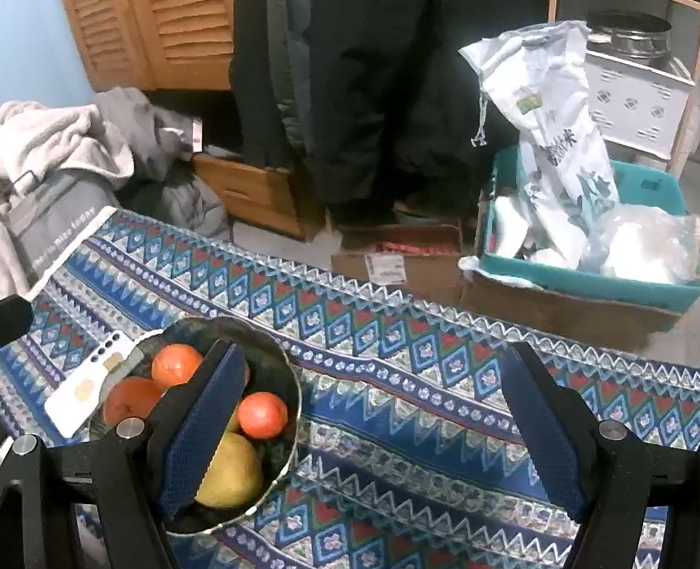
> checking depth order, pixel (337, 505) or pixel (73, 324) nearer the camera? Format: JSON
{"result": "pixel (337, 505)"}
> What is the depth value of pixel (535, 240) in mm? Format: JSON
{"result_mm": 558}
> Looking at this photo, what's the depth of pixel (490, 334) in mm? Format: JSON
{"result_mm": 398}
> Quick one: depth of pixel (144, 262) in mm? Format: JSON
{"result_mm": 546}
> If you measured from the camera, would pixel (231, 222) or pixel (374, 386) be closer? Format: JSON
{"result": "pixel (374, 386)"}
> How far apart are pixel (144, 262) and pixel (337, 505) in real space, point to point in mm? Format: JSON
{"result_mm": 434}
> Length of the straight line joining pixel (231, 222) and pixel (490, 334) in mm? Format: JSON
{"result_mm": 907}
